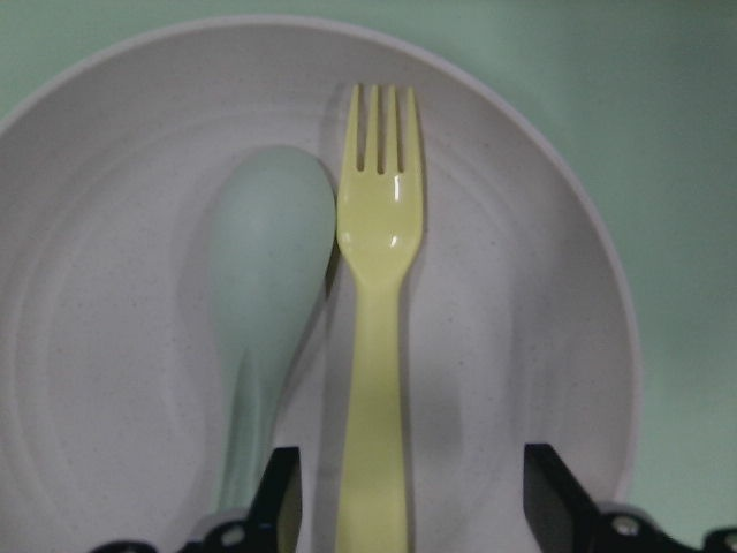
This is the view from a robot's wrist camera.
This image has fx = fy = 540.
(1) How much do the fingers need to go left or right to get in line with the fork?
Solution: 0.9 centimeters to the left.
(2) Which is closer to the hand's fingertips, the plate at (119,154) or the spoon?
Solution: the spoon
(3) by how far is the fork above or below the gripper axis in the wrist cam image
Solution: It's 8.3 centimeters up.
